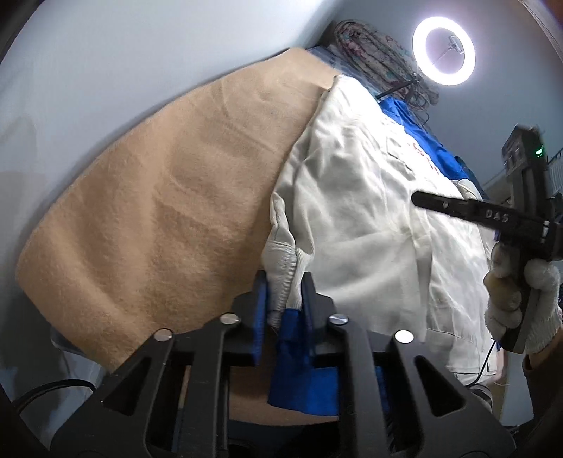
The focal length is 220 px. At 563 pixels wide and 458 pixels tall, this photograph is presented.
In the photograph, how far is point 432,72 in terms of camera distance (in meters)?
0.465

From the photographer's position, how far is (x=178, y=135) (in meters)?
0.145

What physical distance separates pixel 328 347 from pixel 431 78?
847 mm

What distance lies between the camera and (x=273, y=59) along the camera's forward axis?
0.332 m

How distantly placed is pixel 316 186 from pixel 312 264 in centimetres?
7.0

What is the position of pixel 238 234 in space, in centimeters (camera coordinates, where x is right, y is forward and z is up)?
(-2.7, 13.3, -0.8)

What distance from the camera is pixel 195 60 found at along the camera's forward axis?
0.525 ft

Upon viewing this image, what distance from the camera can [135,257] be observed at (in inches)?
3.70

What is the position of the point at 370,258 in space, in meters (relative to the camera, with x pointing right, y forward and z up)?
(0.071, 0.162, -0.029)

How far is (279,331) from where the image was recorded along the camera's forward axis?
0.327 ft

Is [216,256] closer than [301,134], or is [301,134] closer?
[216,256]

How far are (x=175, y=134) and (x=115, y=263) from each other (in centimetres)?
10.8

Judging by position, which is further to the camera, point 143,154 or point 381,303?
point 381,303

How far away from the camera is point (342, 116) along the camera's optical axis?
0.265 m

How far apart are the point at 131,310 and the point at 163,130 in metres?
0.130

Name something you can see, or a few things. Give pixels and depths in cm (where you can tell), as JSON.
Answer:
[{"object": "tan blanket", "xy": [158, 197], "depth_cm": 11.6}, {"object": "pale wall", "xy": [123, 46]}, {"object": "large off-white garment", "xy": [355, 218], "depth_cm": 17.7}, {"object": "lit ring light", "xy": [444, 55]}]

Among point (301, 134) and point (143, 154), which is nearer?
point (143, 154)

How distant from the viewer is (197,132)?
156 millimetres
